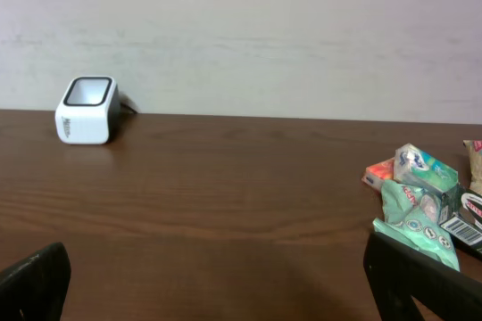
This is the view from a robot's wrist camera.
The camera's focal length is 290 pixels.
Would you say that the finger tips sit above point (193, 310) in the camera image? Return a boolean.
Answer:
True
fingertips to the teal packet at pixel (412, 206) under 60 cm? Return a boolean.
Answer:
True
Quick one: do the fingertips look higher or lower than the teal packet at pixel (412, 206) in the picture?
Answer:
Lower
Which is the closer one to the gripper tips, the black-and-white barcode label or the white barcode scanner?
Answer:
The black-and-white barcode label
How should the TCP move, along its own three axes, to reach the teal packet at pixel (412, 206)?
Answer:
Right: 22.0 cm, down: 10.6 cm, forward: 19.4 cm
